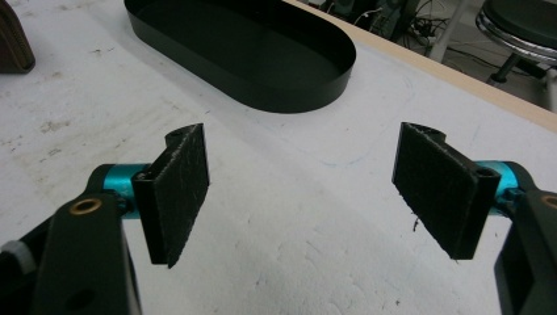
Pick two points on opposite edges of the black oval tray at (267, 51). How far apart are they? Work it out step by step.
Actual size ≈ 20.3 cm
Opposite edges: (167, 56), (355, 56)
Size in the image = 355 − 167 = 188 px
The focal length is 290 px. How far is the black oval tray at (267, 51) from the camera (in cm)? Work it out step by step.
Distance = focal length × actual size / size in the image = 290 × 20.3 / 188 = 31.3 cm
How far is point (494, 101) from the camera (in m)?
0.325
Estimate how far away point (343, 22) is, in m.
0.432
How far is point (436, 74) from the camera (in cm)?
35.7
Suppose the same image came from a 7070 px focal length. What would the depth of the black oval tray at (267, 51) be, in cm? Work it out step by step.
Distance = focal length × actual size / size in the image = 7070 × 20.3 / 188 = 763.4 cm
